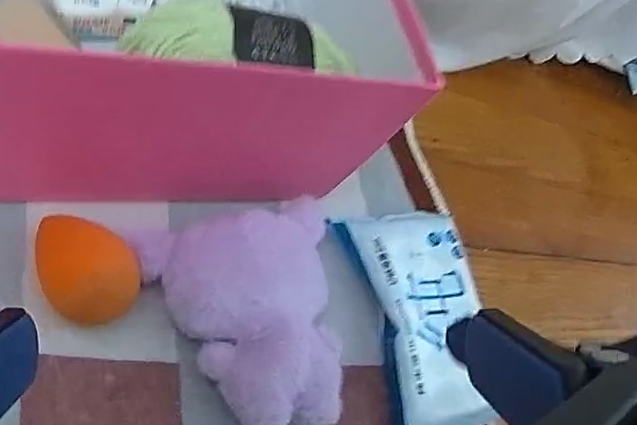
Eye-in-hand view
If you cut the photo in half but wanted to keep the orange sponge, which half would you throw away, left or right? right
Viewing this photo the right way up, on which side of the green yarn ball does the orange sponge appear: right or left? left
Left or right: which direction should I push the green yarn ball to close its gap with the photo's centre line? right
